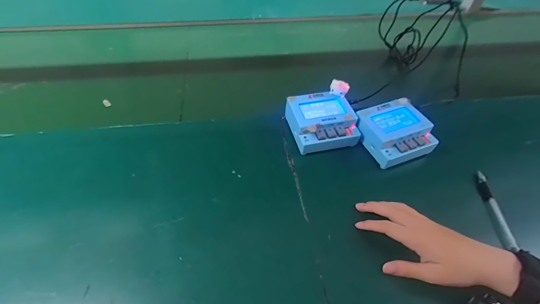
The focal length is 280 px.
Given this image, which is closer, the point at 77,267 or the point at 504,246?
the point at 77,267

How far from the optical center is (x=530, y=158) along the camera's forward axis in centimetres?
56.3

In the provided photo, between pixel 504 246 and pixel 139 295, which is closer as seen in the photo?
pixel 139 295

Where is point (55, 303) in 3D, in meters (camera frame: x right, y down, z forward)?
(-0.243, 0.171, 0.309)

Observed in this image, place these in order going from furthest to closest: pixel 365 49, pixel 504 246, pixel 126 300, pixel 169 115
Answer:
pixel 365 49, pixel 169 115, pixel 504 246, pixel 126 300

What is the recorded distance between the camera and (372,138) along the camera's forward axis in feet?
1.486

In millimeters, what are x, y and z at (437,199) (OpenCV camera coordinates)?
(273, 77, 463)

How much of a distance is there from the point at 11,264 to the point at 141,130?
24.8 cm

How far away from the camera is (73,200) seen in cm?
39.6

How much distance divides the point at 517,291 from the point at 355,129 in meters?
0.282

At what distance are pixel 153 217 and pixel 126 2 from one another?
1104 mm

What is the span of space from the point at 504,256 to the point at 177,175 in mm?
430

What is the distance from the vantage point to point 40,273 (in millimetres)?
329

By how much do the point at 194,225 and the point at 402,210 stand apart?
280 millimetres

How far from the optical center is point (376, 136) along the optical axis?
444 millimetres

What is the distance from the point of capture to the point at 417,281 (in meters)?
0.332

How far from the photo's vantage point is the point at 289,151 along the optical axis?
0.472 m

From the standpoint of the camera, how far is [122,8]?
1.156 meters

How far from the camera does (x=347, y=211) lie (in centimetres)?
40.5

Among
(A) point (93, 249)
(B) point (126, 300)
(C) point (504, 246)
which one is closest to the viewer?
(B) point (126, 300)

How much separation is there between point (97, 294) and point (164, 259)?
7.9 centimetres

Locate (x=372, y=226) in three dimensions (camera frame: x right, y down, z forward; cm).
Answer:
(13.5, 9.8, 36.9)

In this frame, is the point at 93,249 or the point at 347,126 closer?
the point at 93,249
